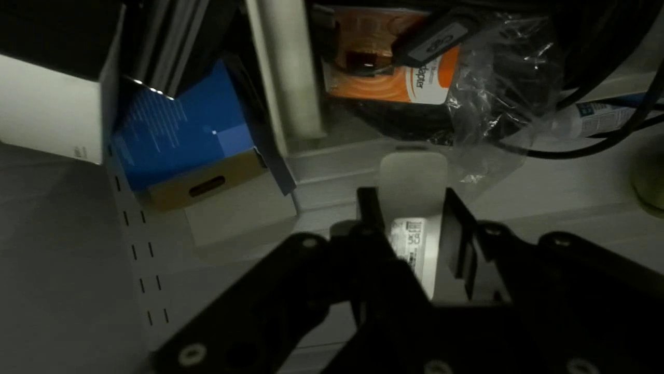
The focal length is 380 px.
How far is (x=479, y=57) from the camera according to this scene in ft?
0.803

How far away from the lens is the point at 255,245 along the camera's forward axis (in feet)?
1.332

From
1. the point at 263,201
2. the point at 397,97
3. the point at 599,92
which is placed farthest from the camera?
the point at 263,201

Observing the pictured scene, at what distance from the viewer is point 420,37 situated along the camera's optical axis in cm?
20.9

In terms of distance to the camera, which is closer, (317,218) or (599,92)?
(599,92)

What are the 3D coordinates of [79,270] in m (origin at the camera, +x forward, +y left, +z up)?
(0.418, 0.283, -0.097)

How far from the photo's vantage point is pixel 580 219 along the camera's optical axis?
0.371 metres

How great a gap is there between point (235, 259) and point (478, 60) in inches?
12.08

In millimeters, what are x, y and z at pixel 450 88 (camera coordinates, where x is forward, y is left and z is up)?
(274, -83, 68)

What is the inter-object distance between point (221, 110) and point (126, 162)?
0.099 meters

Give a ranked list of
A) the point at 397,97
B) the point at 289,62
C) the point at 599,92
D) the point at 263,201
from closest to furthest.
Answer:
the point at 289,62, the point at 599,92, the point at 397,97, the point at 263,201

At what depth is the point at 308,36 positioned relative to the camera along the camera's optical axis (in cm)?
13.5

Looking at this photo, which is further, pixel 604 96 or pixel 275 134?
pixel 604 96

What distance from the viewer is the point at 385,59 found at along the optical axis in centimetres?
24.7

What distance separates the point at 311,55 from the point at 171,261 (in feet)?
1.164

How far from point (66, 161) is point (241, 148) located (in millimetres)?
228

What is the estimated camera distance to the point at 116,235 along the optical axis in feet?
1.360

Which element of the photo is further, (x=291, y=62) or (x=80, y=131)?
(x=80, y=131)

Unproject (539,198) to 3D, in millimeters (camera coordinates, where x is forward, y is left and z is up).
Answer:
(372, -200, -16)

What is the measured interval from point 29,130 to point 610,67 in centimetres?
35.1

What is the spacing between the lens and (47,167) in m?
0.403

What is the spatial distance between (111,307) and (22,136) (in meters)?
0.240

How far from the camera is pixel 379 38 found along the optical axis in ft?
0.775
